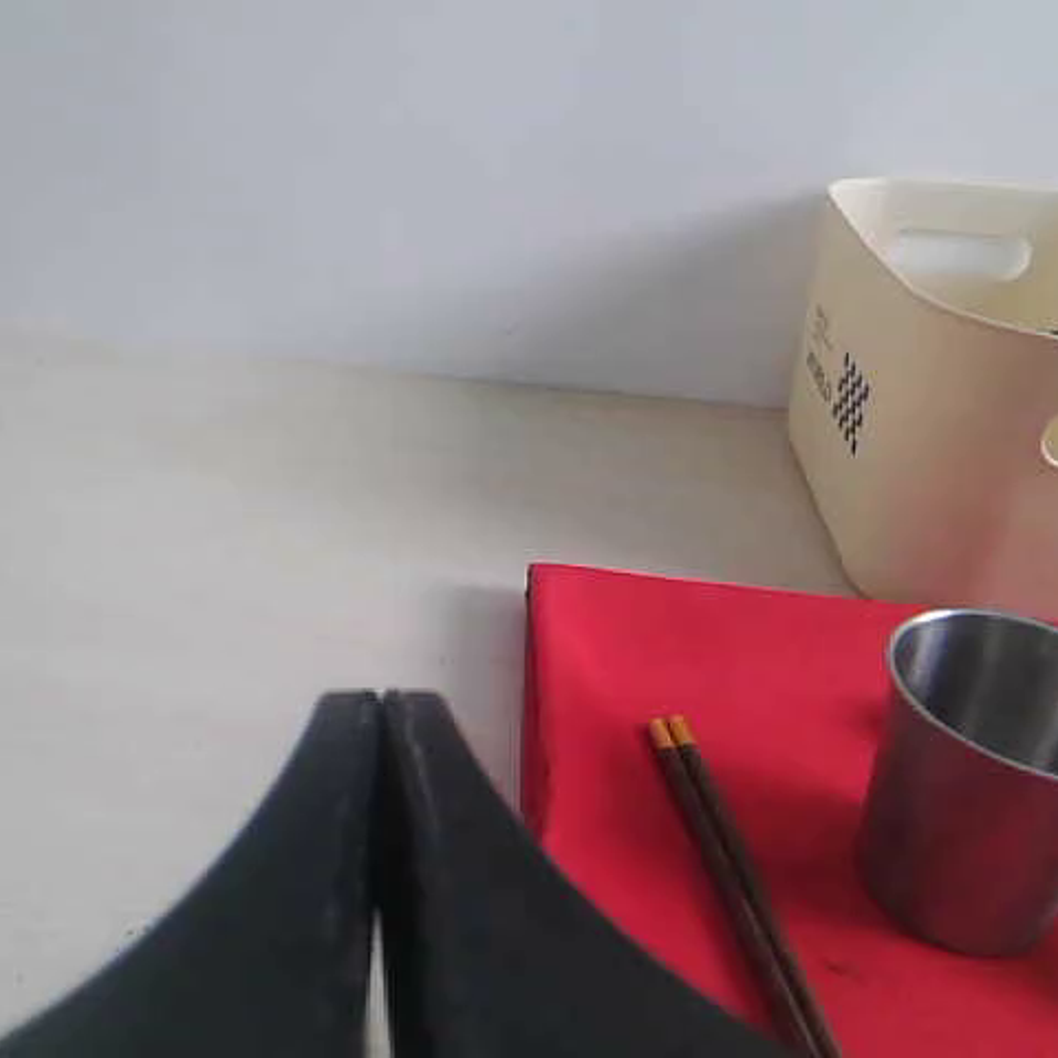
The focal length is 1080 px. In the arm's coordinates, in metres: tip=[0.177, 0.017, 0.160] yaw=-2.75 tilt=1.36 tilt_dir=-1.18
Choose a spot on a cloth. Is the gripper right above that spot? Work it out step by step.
Cloth: at (776, 677)
Where the gripper would land: below the picture
Gap right in the picture ~ 0.148 m
Gap up in the picture ~ 0.214 m
Picture right, in the arm's axes = (cos(yaw), sin(yaw)) = (cos(-2.75), sin(-2.75)) = (-0.924, -0.382)
Picture up, in the arm's axes = (-sin(yaw), cos(yaw)) = (0.382, -0.924)
Move = gap right * picture right + gap up * picture up = 0.148 * (-0.924, -0.382) + 0.214 * (0.382, -0.924) = (-0.055, -0.254) m
Target = tip + move = (0.177, 0.017) + (-0.055, -0.254) = (0.122, -0.237) m
Length of the move = sqrt((-0.055)**2 + (-0.254)**2) = 0.260 m
Lined up (within 0.02 m)? 0.260 >= 0.02, so no
